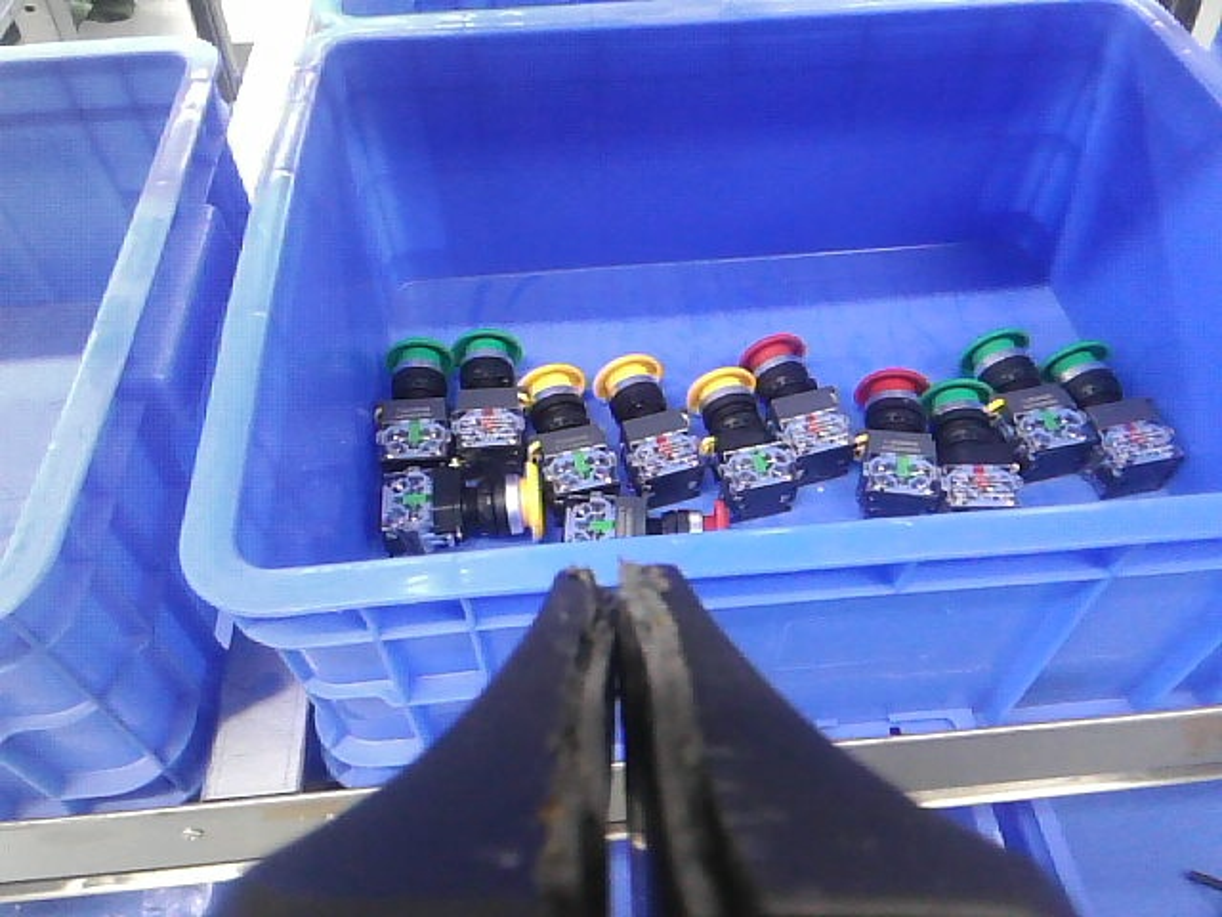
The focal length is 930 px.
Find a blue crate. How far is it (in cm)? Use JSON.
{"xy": [121, 191], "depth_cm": 50.7}
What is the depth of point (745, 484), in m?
0.450
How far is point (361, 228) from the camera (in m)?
0.499
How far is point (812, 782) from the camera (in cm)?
7.1
